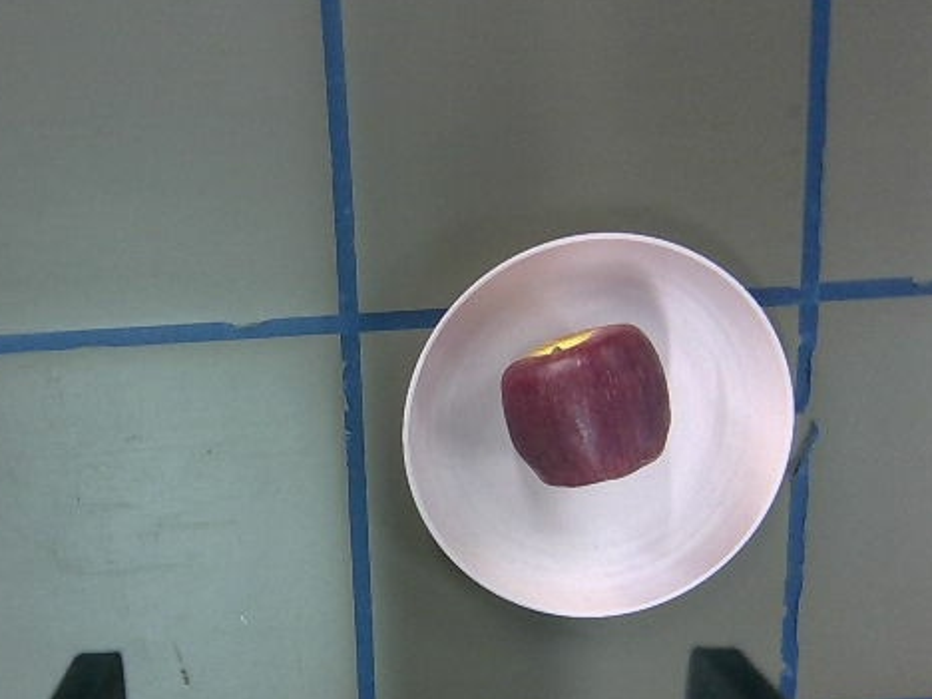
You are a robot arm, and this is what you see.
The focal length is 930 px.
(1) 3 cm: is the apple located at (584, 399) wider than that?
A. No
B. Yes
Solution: B.
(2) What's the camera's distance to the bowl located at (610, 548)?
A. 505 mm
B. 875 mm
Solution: A.
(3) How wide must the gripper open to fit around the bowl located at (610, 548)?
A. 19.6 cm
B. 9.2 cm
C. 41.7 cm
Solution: A.
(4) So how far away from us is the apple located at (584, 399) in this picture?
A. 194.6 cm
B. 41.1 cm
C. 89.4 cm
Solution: B.
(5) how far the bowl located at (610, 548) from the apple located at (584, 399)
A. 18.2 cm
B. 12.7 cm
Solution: B.
